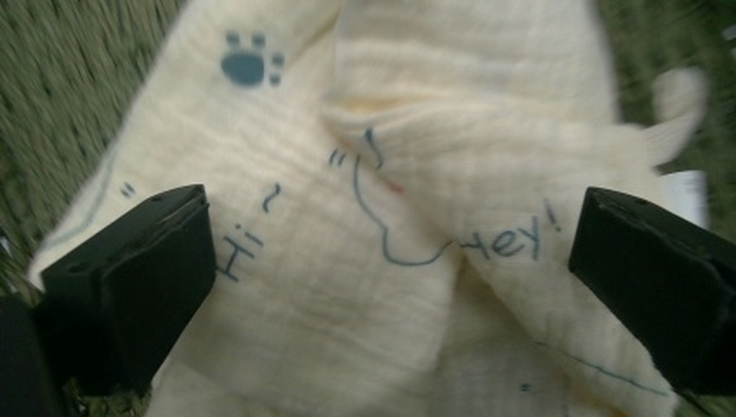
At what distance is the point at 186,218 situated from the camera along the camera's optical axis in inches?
3.23

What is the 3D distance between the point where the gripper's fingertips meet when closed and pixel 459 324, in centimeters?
4.0

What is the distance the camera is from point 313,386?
11.5cm

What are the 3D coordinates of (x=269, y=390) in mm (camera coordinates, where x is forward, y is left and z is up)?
(115, 30, -56)

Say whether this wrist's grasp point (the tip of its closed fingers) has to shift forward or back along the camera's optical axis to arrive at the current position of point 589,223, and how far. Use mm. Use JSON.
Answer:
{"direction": "back", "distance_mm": 24}

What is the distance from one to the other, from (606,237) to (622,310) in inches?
0.62

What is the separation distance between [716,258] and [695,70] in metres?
0.112

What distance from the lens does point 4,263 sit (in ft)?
0.439

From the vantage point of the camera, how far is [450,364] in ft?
0.392

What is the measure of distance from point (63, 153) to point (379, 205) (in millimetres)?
120

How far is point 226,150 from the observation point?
115mm

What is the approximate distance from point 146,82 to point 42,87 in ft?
0.130

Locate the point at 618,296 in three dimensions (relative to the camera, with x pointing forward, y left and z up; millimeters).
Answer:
(80, -54, -19)

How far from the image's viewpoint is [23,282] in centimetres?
13.5

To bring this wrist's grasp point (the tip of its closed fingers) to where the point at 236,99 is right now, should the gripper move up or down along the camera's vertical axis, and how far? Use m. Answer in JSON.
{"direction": "up", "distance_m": 0.036}

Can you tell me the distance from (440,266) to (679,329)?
59 millimetres

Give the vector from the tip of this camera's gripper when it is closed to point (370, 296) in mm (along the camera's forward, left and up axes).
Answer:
(1, 9, -24)

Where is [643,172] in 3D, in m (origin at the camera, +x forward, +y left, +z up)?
(0.115, -0.085, 0.011)

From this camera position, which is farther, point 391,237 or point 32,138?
point 32,138

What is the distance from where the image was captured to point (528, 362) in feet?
0.379

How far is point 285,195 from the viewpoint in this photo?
110 millimetres

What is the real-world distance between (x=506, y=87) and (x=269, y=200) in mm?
77

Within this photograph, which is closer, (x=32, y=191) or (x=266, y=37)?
(x=266, y=37)

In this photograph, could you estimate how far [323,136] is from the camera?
0.372 feet
